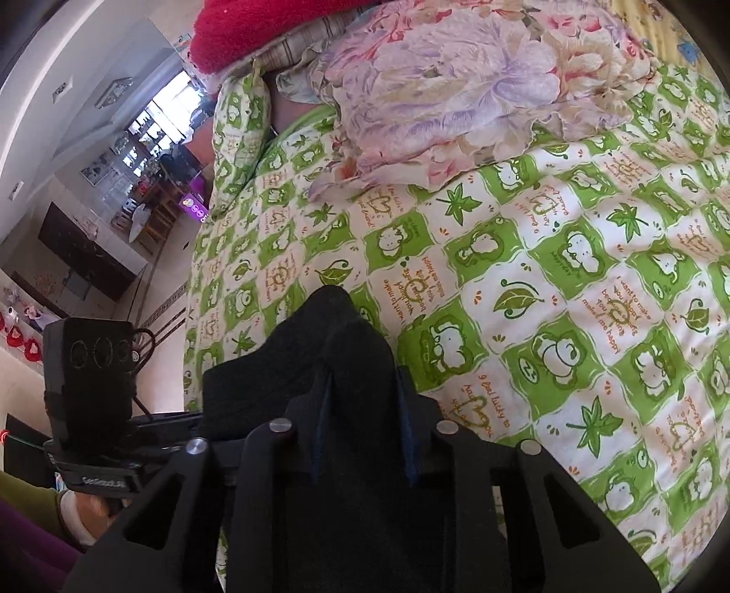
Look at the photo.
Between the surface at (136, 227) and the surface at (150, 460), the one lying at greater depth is the surface at (136, 227).
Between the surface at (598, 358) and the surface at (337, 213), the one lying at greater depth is the surface at (337, 213).
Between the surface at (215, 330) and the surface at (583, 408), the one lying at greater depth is the surface at (215, 330).
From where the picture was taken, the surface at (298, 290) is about eight inches away.
